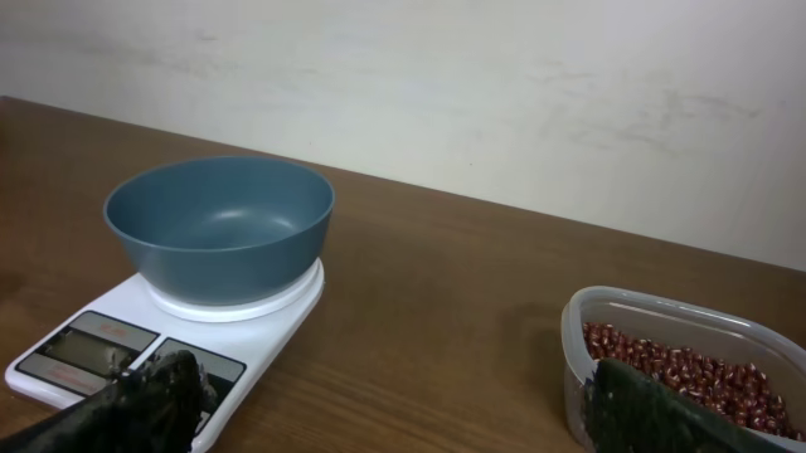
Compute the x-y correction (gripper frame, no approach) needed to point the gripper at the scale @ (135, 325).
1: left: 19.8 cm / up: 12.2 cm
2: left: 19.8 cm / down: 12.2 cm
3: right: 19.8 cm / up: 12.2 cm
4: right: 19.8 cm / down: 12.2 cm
2: left: 19.8 cm / down: 12.2 cm

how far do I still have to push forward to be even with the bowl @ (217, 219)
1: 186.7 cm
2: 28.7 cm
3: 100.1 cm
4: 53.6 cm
2: 28.7 cm

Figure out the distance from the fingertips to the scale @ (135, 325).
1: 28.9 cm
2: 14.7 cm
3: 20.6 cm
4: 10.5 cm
1: 28.9 cm

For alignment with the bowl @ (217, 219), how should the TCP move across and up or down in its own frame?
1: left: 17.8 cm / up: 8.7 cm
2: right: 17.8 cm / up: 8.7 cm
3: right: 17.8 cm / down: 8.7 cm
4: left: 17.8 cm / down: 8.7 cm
4: left: 17.8 cm / down: 8.7 cm

